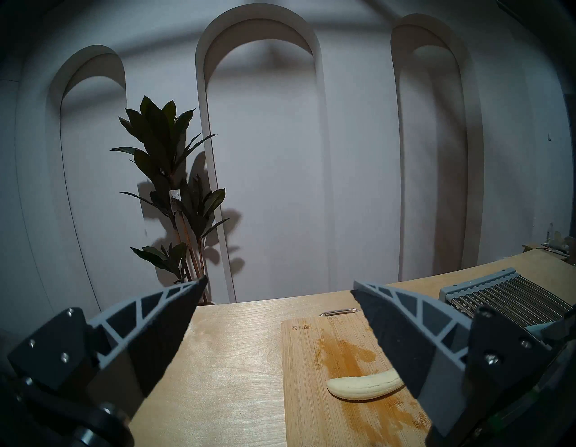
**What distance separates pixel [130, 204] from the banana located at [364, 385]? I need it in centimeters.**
183 centimeters.

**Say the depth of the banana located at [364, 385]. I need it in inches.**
10 inches.

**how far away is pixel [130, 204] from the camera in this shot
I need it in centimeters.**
155 centimeters.

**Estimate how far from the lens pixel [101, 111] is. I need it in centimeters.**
140 centimeters.

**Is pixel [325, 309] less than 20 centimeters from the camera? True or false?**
False.

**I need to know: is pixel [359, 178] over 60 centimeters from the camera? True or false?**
True.

